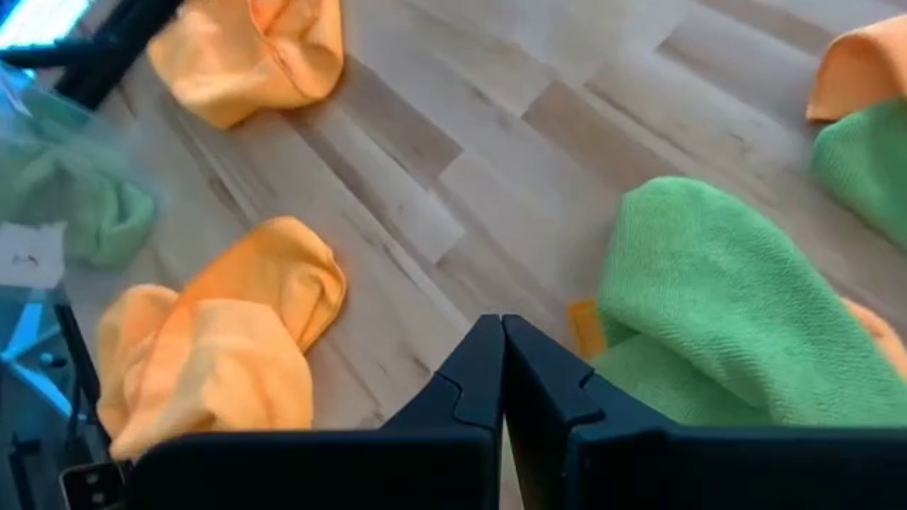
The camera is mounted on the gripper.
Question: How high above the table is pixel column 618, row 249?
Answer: 1.5 in

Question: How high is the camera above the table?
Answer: 11.8 in

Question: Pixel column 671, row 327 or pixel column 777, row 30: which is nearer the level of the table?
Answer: pixel column 777, row 30

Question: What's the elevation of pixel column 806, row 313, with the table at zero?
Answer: 2.1 in

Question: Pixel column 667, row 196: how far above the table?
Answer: 1.2 in

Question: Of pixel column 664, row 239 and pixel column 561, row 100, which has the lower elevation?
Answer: pixel column 561, row 100

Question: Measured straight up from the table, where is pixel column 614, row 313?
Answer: 1.7 in

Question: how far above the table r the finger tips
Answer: 7.7 in

